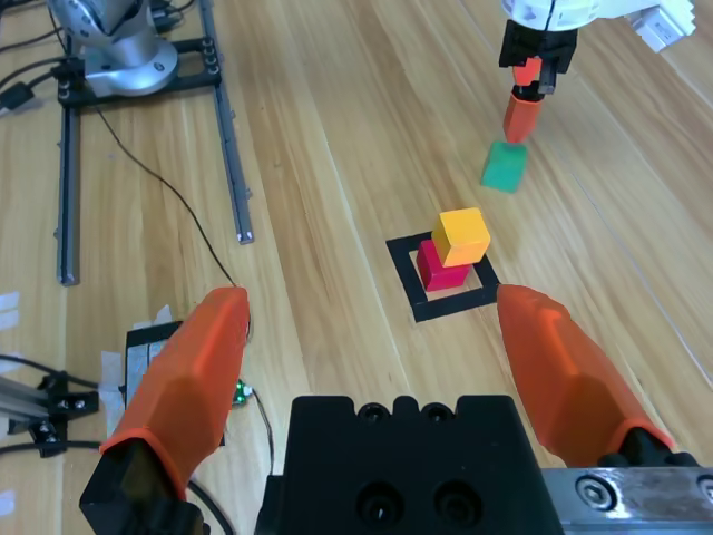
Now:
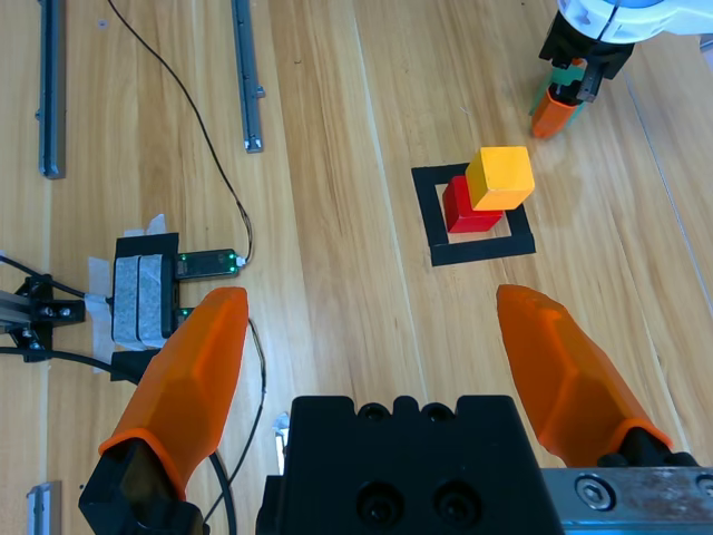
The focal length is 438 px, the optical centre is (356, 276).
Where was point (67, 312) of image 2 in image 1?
[82, 404]
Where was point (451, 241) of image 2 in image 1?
[430, 298]
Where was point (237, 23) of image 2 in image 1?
[225, 142]
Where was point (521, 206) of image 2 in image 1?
[486, 259]
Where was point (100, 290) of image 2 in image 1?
[113, 380]
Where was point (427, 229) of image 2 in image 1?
[406, 290]
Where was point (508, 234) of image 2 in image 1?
[479, 286]
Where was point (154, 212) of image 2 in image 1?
[160, 304]
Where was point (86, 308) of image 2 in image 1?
[99, 397]
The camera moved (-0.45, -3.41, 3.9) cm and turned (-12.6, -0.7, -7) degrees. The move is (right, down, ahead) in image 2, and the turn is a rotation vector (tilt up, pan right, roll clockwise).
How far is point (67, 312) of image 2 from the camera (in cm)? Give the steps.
Same point in image 1: (82, 404)
Lens distortion: small
With the camera's turn undone = (82, 404) rotated by (12.6, 0.7, 7) degrees = (90, 272)
Shift in y = 272 − 312 = -40 px
Pixels from centre = 272 − 276 = -4 px
Depth = (focal length × move down − pixels from centre × move ahead) ÷ shift = (438 × (-3.41) − (-4) × 3.9) ÷ (-40) = (-1493.58 − (-15.6)) ÷ (-40) = -1477.98 ÷ (-40) = 36.9 cm
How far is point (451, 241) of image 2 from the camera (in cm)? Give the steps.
Same point in image 1: (430, 298)
Lens distortion: small
With the camera's turn undone = (430, 298) rotated by (12.6, 0.7, 7) degrees = (439, 211)
Shift in y = 211 − 241 = -30 px
Pixels from centre = 211 − 276 = -65 px
Depth = (focal length × move down − pixels from centre × move ahead) ÷ shift = (438 × (-3.41) − (-65) × 3.9) ÷ (-30) = (-1493.58 − (-253.5)) ÷ (-30) = -1240.08 ÷ (-30) = 41.3 cm
